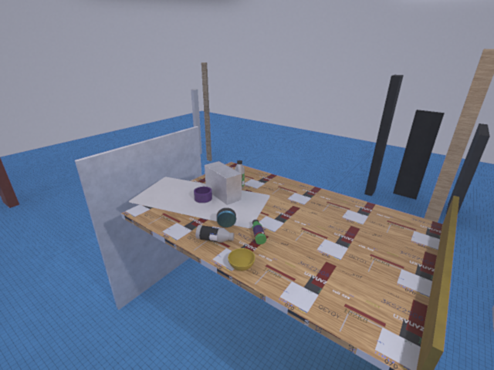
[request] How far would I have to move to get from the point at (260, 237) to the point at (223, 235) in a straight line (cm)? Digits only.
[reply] 14.4
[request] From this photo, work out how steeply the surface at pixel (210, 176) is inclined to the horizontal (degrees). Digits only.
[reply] 90
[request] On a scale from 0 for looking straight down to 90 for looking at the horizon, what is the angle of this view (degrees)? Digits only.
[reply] 63
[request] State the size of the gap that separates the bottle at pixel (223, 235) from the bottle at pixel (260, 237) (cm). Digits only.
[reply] 8.0
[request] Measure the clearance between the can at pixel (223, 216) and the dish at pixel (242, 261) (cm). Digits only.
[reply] 17.6
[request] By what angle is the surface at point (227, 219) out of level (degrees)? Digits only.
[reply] 90
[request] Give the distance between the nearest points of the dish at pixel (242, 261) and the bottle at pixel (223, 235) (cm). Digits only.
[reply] 6.6
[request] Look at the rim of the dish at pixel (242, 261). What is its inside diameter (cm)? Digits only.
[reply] 9.1
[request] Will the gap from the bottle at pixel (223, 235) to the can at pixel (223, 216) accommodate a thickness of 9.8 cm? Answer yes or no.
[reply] No.
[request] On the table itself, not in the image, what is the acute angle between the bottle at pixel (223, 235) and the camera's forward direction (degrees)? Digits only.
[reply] 78
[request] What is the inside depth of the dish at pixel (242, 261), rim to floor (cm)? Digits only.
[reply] 3.0
